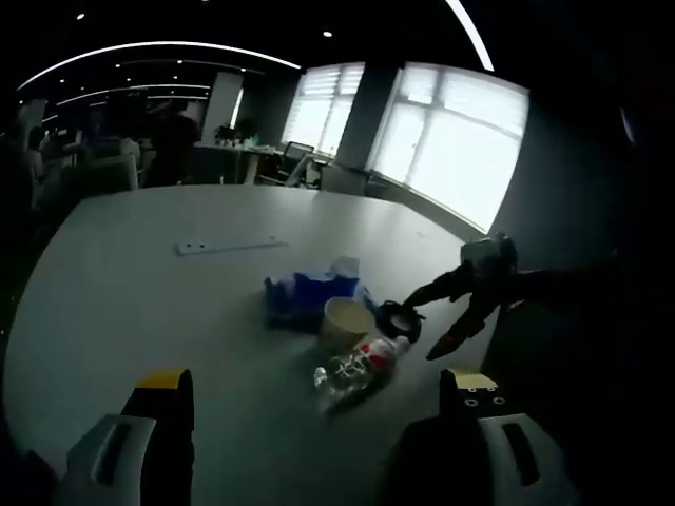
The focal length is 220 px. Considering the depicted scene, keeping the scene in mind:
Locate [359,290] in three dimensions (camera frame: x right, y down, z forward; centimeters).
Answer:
(6.5, 5.2, 48.2)

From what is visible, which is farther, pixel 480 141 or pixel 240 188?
pixel 480 141

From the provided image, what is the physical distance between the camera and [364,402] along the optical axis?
10.63 inches

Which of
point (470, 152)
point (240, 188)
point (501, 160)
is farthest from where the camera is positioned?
point (470, 152)

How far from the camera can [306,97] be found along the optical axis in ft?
11.46

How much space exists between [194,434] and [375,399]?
25.0 centimetres

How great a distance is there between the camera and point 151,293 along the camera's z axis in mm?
314

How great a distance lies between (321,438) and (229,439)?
112 mm

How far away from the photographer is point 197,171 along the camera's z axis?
135.3 cm

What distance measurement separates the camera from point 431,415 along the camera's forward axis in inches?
10.23

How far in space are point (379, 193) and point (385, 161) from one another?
0.47 m

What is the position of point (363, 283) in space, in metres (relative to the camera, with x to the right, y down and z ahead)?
(0.078, 0.039, 0.512)

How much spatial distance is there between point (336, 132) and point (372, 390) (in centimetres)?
373.6

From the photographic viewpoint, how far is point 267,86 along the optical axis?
4.06 m

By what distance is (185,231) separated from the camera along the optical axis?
0.50 meters

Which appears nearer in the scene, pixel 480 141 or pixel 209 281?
pixel 209 281

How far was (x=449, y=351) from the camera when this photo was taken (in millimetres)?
308
